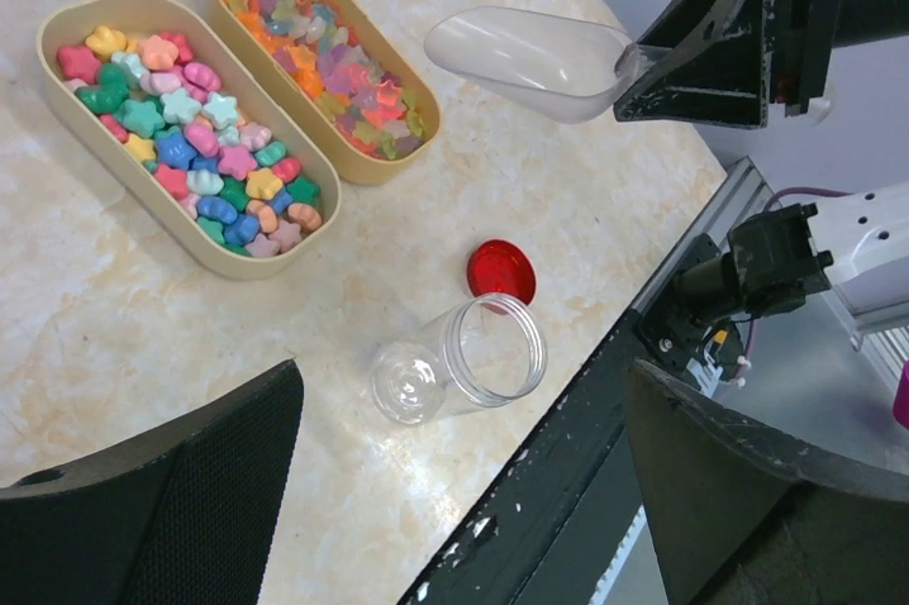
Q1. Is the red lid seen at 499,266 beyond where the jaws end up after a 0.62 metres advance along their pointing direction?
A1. No.

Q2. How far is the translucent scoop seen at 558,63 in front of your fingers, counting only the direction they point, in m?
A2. 0.216 metres.

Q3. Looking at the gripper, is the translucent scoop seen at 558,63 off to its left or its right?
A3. Right.

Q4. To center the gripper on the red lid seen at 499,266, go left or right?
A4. Right.

